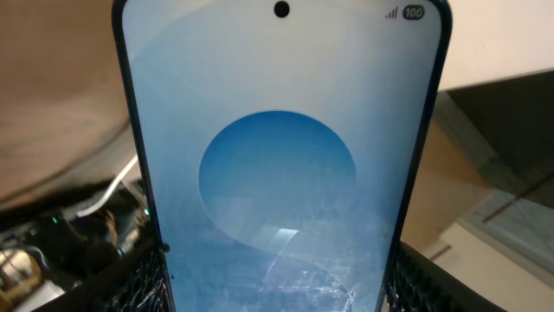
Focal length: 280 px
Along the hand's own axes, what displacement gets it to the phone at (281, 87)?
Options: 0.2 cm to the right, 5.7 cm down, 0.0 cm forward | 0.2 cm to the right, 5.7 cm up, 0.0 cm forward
0.2 cm to the right, 5.7 cm up, 0.0 cm forward
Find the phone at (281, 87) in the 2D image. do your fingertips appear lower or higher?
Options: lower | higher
lower
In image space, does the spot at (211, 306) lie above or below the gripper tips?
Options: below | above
below
